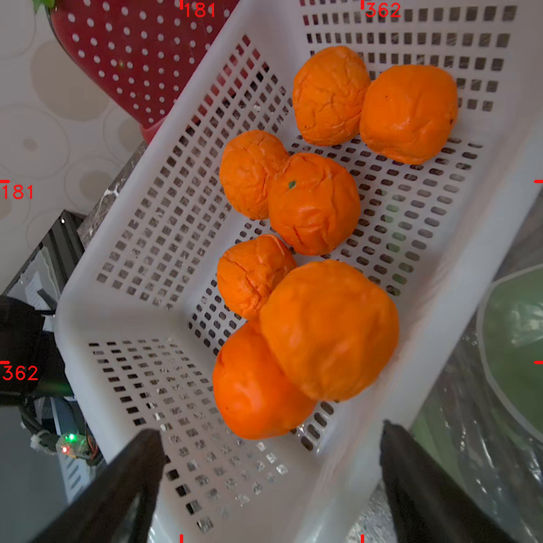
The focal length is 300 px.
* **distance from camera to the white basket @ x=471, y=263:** 12.0 cm
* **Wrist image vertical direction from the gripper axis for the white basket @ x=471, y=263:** up
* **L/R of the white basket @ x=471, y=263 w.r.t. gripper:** right
